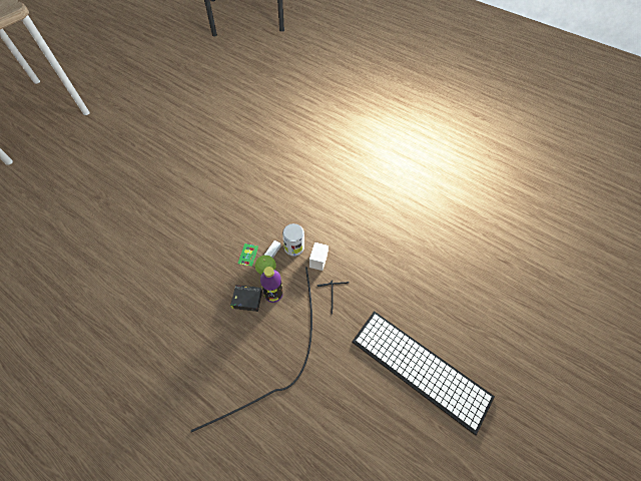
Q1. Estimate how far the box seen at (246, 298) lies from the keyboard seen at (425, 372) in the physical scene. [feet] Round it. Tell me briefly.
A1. That's roughly 2 ft.

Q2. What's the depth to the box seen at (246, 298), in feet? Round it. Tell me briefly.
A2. 4 ft from the camera.

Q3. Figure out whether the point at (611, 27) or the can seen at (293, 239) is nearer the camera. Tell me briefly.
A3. The can seen at (293, 239), by the look of it.

